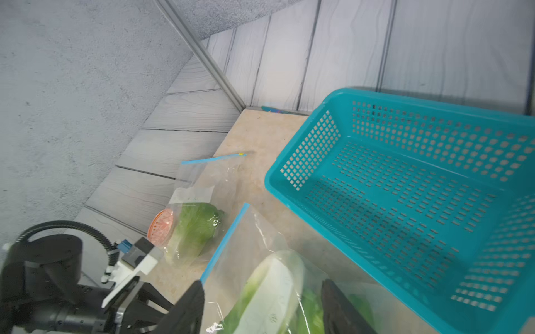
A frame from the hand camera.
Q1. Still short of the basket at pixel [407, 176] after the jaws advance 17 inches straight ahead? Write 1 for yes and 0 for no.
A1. 0

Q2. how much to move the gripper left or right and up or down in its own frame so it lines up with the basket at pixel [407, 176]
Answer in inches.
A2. Aligning the claw with the basket at pixel [407, 176] in the end effector's frame takes 10.3 inches to the right and 2.5 inches down.

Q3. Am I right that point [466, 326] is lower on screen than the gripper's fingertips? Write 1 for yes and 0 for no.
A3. 1.

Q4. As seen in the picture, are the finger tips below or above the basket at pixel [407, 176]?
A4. In the picture, the finger tips are below the basket at pixel [407, 176].

